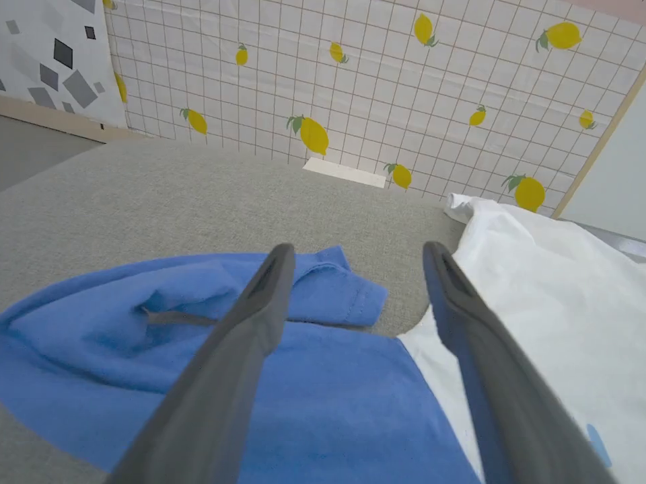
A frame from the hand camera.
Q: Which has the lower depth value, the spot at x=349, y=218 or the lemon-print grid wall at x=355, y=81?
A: the spot at x=349, y=218
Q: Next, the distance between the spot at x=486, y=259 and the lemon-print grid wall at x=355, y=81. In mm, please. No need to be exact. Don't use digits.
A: six hundred fifty-six millimetres
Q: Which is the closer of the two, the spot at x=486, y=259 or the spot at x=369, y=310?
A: the spot at x=369, y=310
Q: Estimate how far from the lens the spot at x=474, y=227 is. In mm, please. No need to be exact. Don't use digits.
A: two hundred ninety-one millimetres
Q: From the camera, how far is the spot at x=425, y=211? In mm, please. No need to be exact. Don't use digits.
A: three hundred sixty-six millimetres
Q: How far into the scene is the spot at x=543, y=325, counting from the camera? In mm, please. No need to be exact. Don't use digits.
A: two hundred thirty-three millimetres
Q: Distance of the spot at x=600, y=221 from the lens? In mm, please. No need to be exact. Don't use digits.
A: one thousand five millimetres
